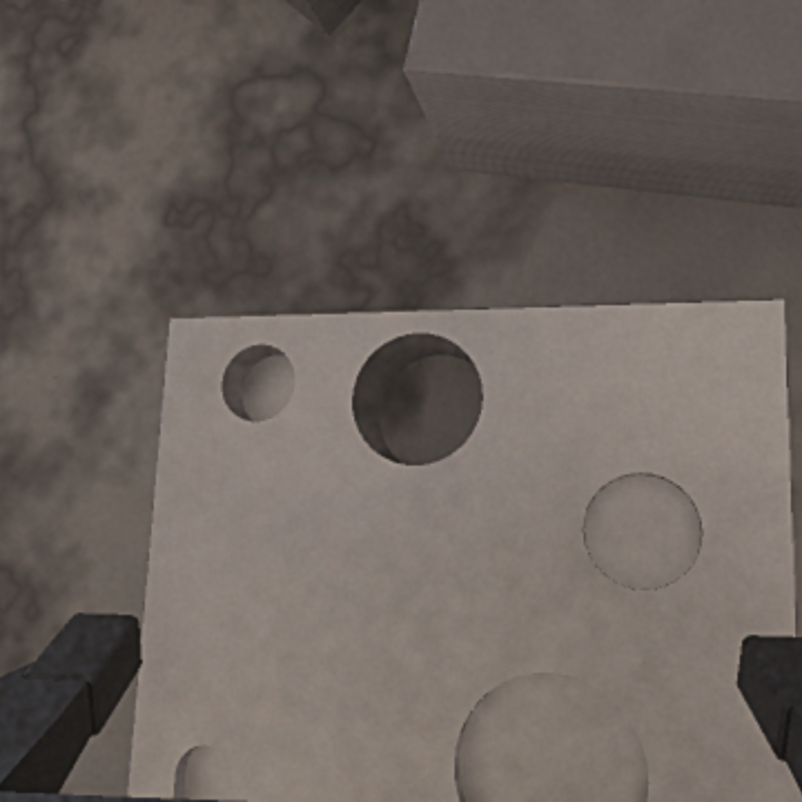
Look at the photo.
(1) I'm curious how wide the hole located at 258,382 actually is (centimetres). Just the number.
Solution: 2
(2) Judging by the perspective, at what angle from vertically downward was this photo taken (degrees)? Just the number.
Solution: 18
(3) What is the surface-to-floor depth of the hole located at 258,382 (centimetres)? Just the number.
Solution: 1
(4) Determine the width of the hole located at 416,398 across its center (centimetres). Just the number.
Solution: 3
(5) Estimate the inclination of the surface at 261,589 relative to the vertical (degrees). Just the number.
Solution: 90
